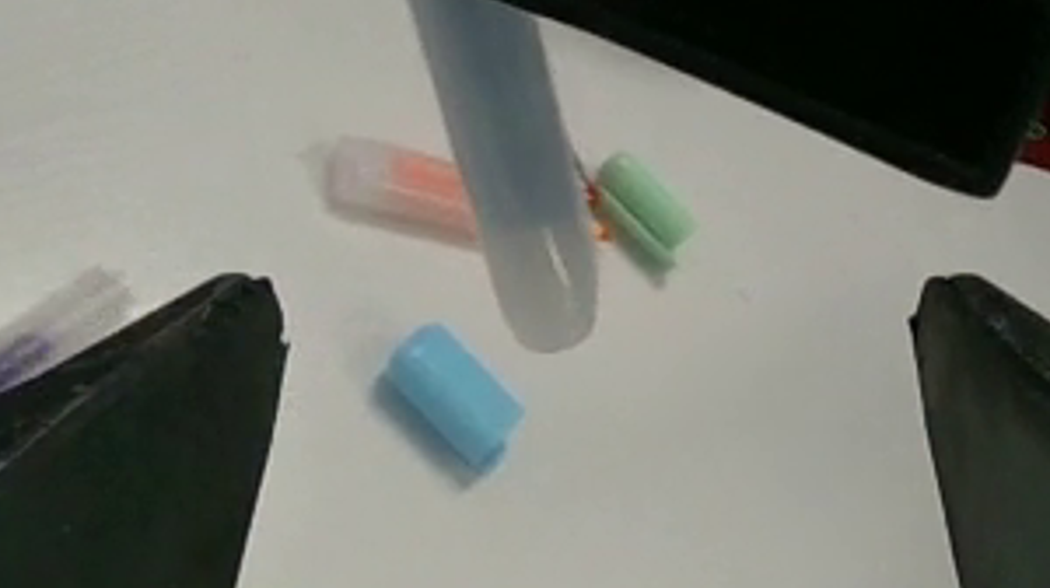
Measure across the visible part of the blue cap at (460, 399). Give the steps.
Real size ≈ 4.3 cm
Edges: (403, 342), (507, 446)
Apparent size = √((507 − 403)² + (446 − 342)²) = 147 px
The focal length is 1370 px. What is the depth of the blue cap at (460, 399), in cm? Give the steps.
Depth = focal length × real size / apparent size = 1370 × 4.3 / 147 = 40.1 cm
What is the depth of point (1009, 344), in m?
0.12
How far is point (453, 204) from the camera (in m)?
0.45
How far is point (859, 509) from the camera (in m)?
0.49
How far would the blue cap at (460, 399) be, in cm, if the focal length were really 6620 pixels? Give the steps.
Depth = focal length × real size / apparent size = 6620 × 4.3 / 147 = 193.6 cm
